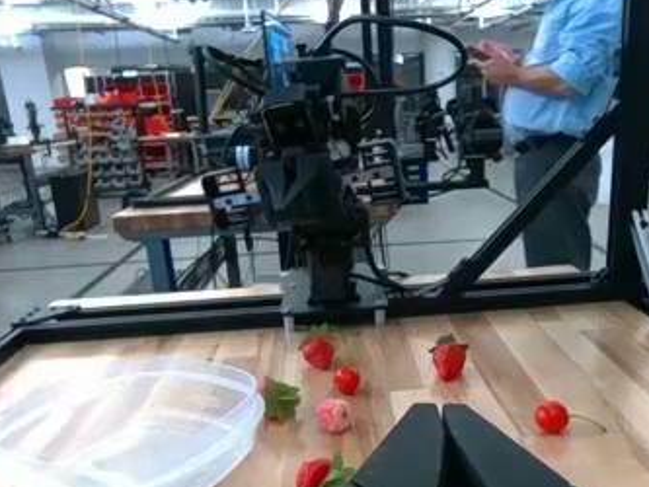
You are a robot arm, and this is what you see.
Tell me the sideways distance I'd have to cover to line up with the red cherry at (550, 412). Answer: 11.4 centimeters to the right, more or less.
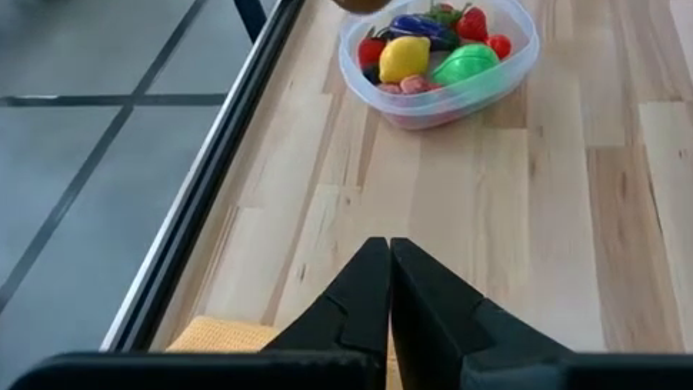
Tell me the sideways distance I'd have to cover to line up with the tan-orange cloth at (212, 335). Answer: 11.4 centimeters to the left, more or less.
